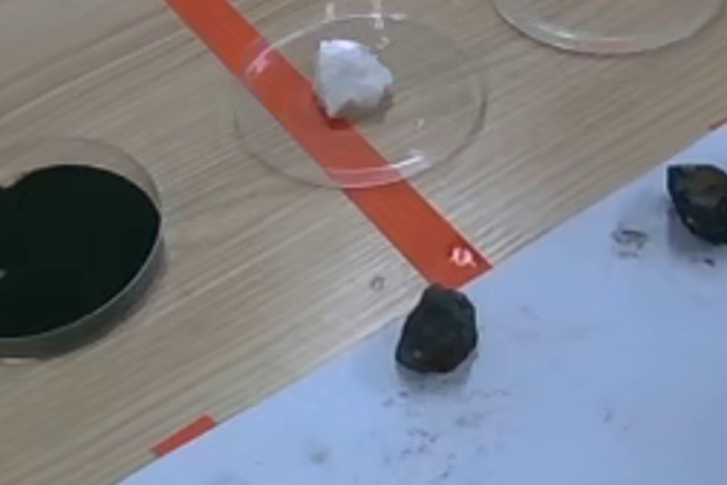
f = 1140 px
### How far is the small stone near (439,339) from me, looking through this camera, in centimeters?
33.4 cm

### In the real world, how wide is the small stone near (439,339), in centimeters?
2.2 cm

